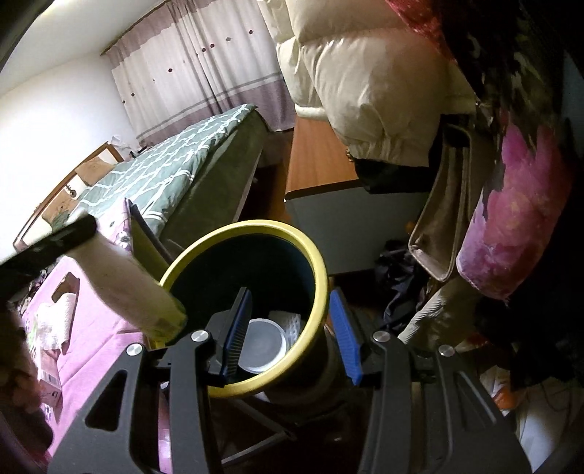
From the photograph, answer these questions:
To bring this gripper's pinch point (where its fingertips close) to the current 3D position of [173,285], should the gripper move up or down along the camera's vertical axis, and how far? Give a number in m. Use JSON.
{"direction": "down", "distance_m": 0.032}

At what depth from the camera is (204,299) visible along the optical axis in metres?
0.330

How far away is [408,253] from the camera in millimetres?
614

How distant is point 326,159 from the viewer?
646mm

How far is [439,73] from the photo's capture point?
11.5 cm

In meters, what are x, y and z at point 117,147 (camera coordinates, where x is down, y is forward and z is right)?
(-1.307, 2.315, -2.463)

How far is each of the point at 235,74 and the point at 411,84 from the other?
2.897 metres

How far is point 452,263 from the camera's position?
0.636ft

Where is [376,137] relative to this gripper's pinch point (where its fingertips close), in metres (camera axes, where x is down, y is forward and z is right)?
(-0.124, 0.040, 0.074)

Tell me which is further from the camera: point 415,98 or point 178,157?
point 178,157

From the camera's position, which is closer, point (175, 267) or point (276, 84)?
point (175, 267)

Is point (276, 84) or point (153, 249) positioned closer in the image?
point (153, 249)

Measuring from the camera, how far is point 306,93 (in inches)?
10.16

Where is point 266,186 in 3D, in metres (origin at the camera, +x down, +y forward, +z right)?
(-0.443, 1.871, -0.198)

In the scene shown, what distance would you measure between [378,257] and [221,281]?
547 mm

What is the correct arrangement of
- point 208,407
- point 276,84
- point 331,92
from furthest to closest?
point 276,84
point 331,92
point 208,407

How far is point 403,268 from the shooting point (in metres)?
0.617

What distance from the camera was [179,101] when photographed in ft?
7.807

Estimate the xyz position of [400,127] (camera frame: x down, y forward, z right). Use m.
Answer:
(-0.091, 0.151, 0.091)

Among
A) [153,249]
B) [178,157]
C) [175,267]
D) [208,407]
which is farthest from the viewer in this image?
[178,157]

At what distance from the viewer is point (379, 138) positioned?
17.0 cm

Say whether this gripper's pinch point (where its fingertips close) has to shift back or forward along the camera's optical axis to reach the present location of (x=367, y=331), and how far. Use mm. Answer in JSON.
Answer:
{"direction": "back", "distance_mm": 48}

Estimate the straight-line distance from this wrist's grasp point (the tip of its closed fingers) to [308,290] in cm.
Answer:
19.9

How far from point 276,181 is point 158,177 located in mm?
1035

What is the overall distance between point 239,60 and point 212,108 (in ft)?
2.452

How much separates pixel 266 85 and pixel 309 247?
2745 millimetres

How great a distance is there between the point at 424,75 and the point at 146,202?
3.464ft
